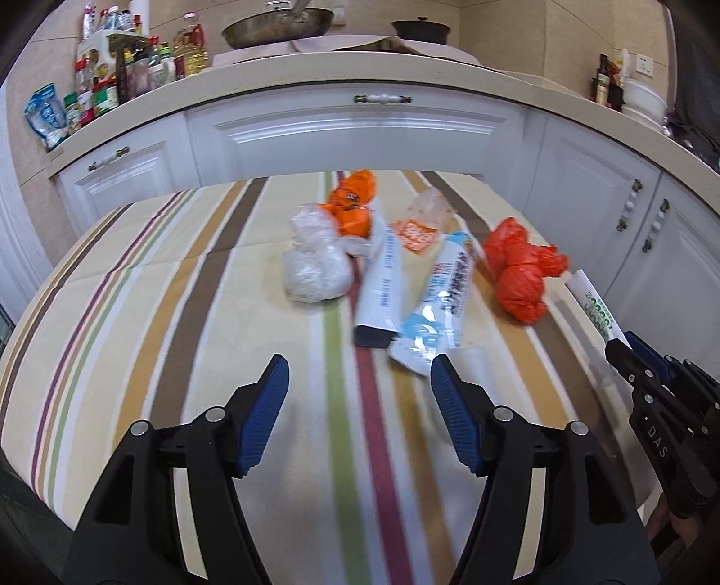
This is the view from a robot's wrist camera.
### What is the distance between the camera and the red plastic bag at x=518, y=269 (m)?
0.182 metres

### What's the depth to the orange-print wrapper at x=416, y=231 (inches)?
10.6 inches

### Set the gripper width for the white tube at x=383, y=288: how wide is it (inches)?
1.1 inches

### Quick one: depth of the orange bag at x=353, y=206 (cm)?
24.7 centimetres

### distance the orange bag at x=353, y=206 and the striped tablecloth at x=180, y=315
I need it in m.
0.184 metres

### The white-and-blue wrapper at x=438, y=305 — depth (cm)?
17.9 centimetres

